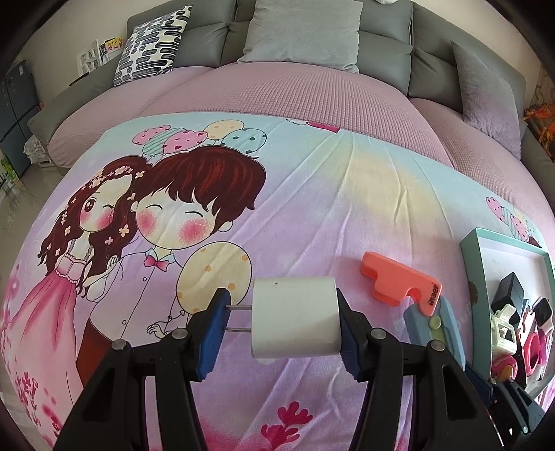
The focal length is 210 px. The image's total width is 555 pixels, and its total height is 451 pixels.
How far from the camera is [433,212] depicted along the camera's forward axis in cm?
19.7

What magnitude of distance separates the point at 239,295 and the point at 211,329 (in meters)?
0.069

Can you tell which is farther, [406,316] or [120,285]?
[120,285]

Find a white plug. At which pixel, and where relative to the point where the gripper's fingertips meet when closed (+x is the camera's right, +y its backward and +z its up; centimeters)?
[294,317], offset (0.8, 3.9, -0.1)

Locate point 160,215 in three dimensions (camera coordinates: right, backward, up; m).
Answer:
(-0.113, -0.185, 0.023)

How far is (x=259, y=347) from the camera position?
0.088 meters

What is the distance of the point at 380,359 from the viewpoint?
0.061 m

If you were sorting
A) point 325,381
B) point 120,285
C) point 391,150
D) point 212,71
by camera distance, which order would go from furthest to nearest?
point 212,71, point 391,150, point 120,285, point 325,381

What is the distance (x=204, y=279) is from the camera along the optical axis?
0.159 m

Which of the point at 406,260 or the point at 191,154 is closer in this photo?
the point at 406,260

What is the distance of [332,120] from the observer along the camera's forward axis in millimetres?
308

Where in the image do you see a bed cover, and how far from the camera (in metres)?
(346, 208), 0.195 metres

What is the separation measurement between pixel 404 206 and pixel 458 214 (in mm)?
94

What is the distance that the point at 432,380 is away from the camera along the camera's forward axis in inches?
1.80

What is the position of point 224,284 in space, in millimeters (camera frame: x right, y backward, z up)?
(-40, -158, -35)

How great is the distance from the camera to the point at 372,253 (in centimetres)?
15.4

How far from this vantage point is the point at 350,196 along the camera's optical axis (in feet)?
0.667

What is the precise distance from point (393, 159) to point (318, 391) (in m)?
0.280

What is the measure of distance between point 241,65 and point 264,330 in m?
0.730
